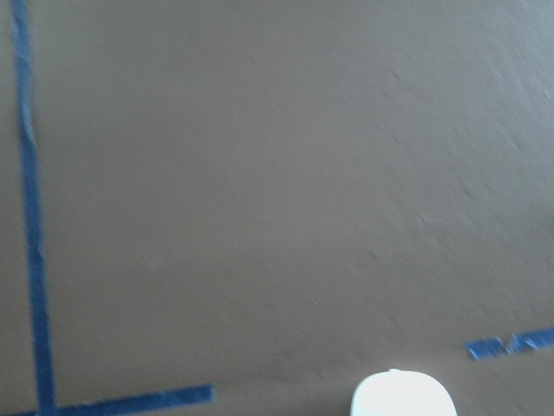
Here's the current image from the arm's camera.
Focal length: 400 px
How far does the camera sit from point <399, 321>? No need to be exact. Spell it out.
Answer: nine inches
So how far away from us is point <531, 211> in this picture? No need to be exact. Spell it out.
Answer: nine inches
How far is point <150, 236> from me, looking through this camera? No need to be exact. Spell it out.
Answer: nine inches
Camera distance of point <535, 276>? No need to be exact. Spell it out.
Answer: nine inches
So how far is point <257, 67> from point <531, 211>? No need to be exact. Spell it out.
Answer: seven inches
Where along the depth axis is point <126, 143>, counting from the camera? No need to be exact. Spell it out.
Answer: nine inches
What's the depth to point <257, 67>? No need to be exact. Spell it out.
Answer: ten inches
